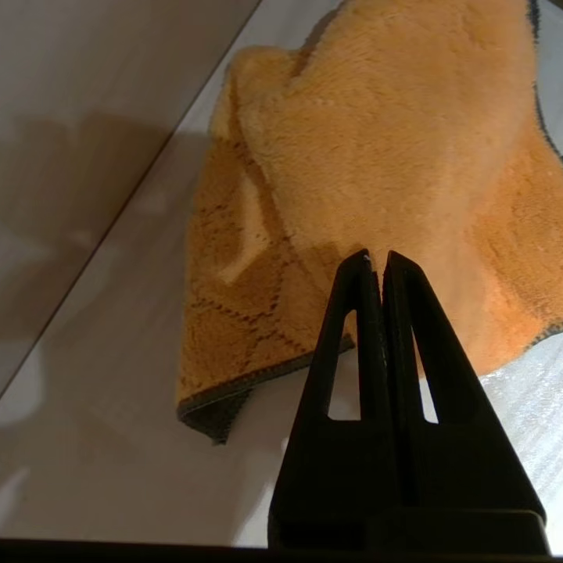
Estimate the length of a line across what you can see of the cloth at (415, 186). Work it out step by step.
Physical size ≈ 13.8 cm
Opposite edges: (186, 246), (557, 150)
Size in pixels = √((557 - 186)² + (246 - 150)²) = 383 px
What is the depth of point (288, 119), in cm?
15.0
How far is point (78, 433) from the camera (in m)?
0.21
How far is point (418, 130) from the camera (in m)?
0.15
